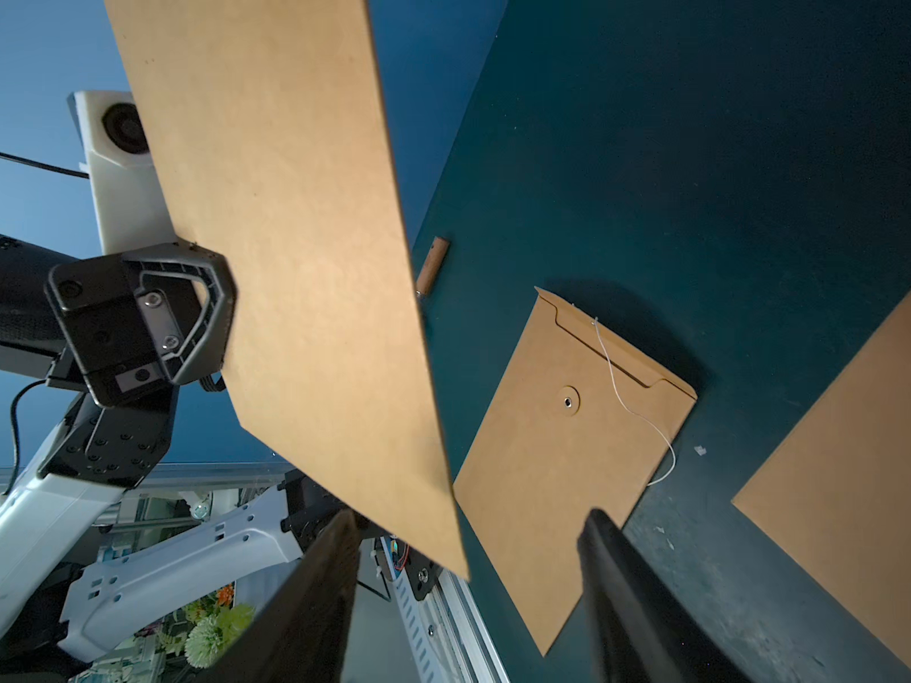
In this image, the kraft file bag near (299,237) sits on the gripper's left.
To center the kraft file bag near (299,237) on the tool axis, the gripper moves 4.4 centimetres left and 6.0 centimetres up.
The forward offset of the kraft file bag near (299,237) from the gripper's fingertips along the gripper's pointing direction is 3.8 centimetres.
